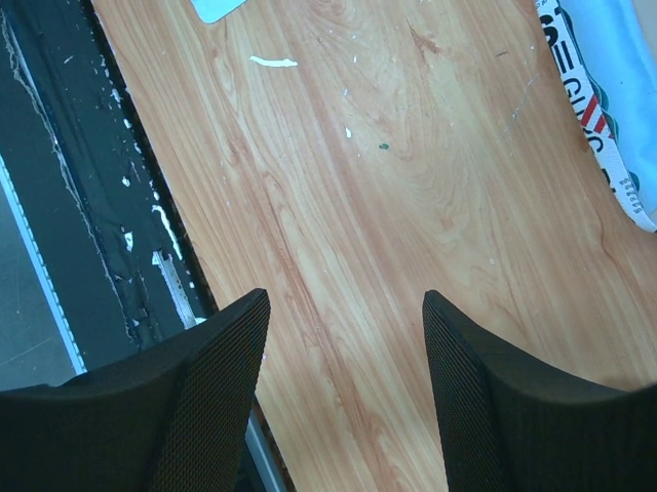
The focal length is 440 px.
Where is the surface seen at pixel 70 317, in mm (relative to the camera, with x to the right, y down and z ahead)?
(-202, 56, 360)

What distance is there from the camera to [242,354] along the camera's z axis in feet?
0.39

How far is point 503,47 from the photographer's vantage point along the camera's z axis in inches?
9.91

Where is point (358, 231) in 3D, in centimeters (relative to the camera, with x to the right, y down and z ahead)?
(2.0, -1.0, 28.7)

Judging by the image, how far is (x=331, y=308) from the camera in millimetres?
296

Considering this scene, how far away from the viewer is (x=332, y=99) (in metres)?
0.29

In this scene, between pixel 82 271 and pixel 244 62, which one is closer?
pixel 244 62

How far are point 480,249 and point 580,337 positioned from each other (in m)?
0.08

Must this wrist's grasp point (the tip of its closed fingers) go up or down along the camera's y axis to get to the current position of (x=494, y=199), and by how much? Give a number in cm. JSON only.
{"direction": "up", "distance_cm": 4.7}

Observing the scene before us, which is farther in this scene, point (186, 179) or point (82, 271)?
point (82, 271)

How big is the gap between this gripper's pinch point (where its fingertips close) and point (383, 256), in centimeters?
13.8

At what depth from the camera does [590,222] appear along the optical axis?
0.24m

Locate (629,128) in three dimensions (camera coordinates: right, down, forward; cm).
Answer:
(15.9, -6.2, 22.0)

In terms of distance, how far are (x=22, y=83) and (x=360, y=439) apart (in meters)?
0.37

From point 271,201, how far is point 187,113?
90 mm

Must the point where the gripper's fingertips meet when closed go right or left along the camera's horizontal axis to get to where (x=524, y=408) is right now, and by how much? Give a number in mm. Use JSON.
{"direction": "right", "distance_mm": 20}

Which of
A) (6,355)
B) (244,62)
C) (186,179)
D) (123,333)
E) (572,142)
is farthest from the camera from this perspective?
(6,355)

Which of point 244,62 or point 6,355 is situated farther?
point 6,355

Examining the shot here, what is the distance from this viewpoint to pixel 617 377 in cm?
24.4

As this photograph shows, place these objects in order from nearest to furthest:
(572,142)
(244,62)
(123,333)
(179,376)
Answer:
(179,376) → (572,142) → (244,62) → (123,333)

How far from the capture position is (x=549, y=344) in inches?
10.04

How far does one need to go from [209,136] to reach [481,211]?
0.631 ft

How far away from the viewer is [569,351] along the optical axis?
252 millimetres

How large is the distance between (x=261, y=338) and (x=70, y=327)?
0.936 ft

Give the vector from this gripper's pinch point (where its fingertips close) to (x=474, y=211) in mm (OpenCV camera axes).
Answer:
(84, -40, 114)

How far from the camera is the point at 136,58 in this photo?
0.33 meters

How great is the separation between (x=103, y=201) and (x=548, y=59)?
32.3 centimetres
